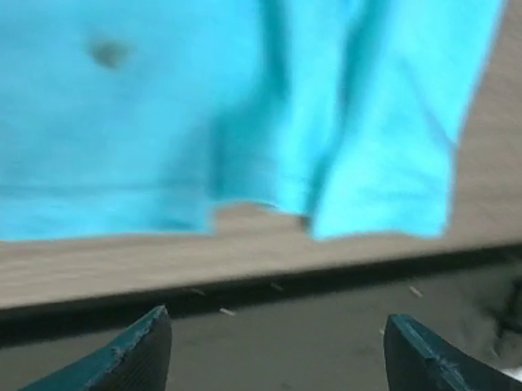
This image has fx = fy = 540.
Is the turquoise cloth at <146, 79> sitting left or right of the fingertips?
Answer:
left
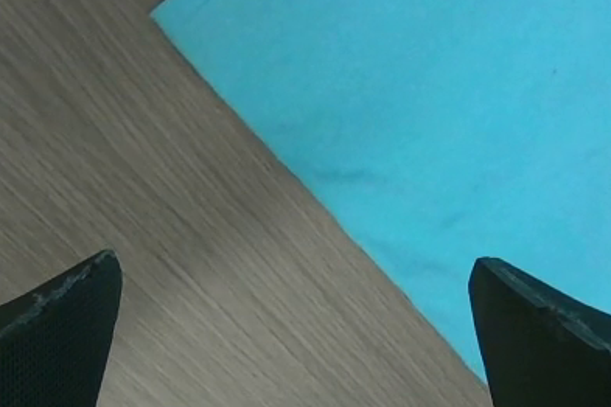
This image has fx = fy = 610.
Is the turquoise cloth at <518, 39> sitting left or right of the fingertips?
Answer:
right
